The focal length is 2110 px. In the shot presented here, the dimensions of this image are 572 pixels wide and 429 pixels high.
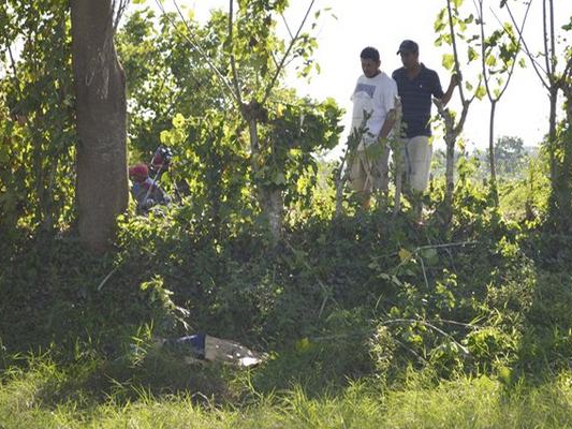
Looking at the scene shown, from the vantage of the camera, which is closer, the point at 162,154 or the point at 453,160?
the point at 453,160

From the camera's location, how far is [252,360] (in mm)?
13312

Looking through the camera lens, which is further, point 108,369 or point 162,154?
point 162,154

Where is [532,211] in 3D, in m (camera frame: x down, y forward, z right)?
(-0.02, 18.21, 2.13)

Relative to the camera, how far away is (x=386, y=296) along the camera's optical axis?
15299 millimetres

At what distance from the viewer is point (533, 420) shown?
10668mm

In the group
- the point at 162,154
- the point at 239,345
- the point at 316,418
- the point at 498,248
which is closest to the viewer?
the point at 316,418

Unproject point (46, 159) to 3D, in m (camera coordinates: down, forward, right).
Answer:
(-0.43, 16.37, -1.85)

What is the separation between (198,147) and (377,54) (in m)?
2.51

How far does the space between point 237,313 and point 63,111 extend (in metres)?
2.60

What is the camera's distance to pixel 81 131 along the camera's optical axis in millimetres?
16324

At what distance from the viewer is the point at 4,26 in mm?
16572

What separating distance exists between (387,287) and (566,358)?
276 centimetres

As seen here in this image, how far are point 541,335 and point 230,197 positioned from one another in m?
3.39

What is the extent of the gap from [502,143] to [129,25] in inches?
350

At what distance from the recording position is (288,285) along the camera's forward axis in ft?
50.6

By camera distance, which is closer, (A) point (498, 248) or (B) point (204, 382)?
(B) point (204, 382)

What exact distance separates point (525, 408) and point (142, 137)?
15976 mm

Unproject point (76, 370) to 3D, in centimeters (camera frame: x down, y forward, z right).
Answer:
(96, 1293, -128)

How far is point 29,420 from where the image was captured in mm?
11160

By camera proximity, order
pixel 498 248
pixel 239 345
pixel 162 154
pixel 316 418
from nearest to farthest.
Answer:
pixel 316 418, pixel 239 345, pixel 498 248, pixel 162 154

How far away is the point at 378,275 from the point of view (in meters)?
15.7

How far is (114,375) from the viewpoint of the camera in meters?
12.5
